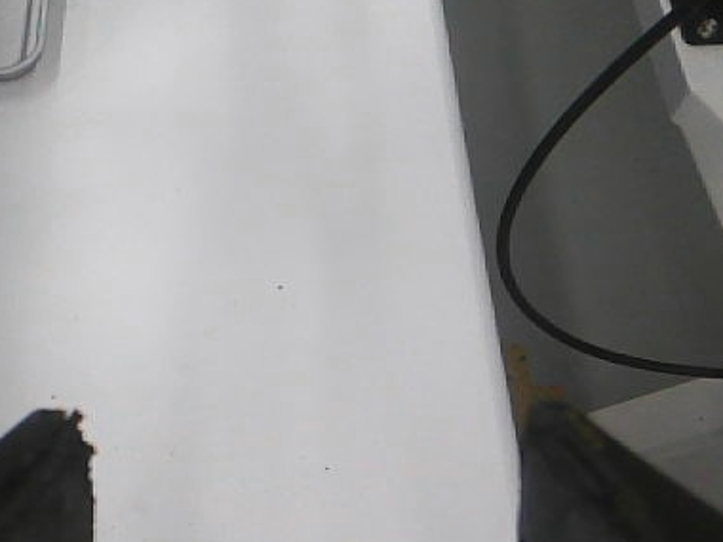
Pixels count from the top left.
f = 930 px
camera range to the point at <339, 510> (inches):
12.8
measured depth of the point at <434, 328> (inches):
14.3
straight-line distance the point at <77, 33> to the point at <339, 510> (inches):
9.4
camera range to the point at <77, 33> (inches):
16.1
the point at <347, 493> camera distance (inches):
12.9
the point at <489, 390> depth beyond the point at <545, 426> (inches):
9.6
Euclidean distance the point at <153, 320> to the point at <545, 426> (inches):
10.2
